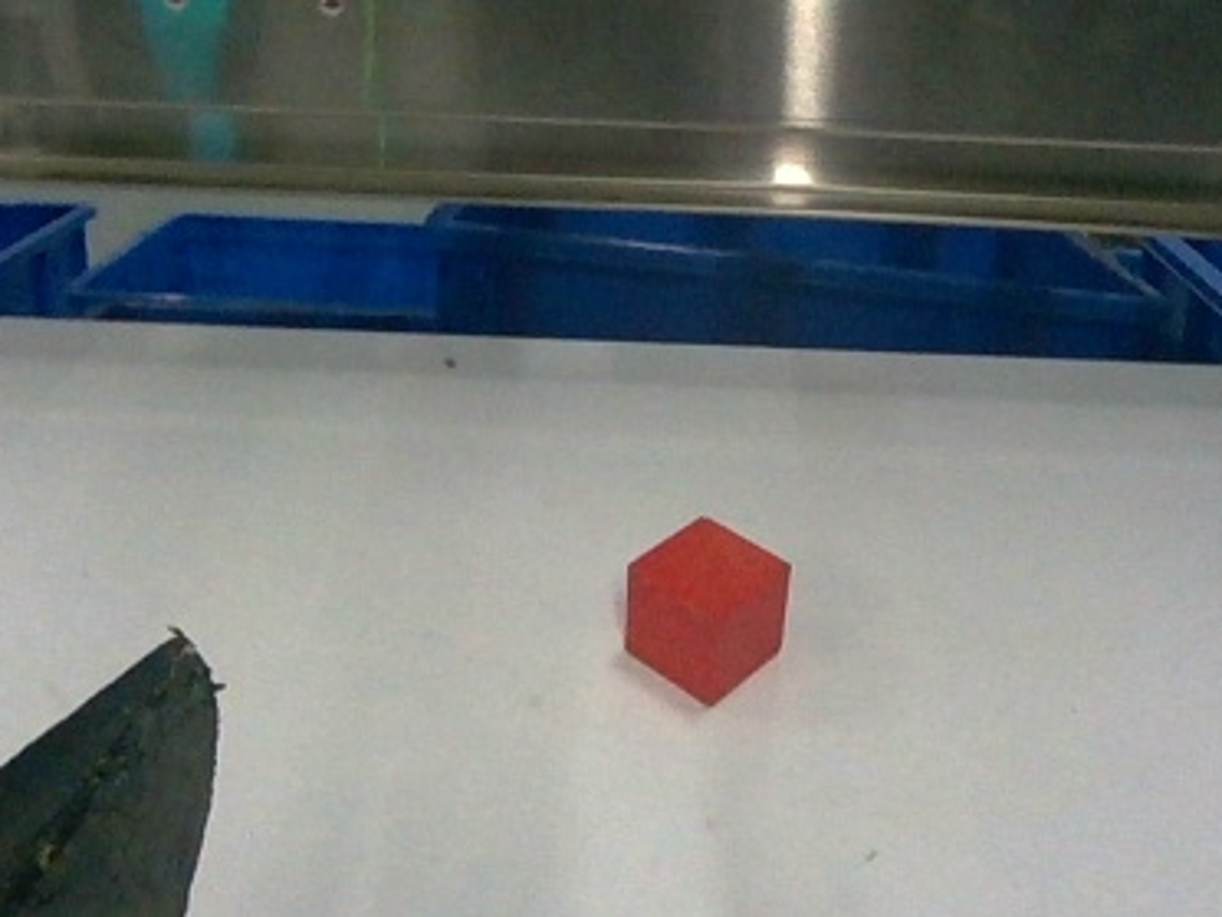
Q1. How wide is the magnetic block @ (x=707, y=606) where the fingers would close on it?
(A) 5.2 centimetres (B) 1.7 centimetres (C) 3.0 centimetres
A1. A

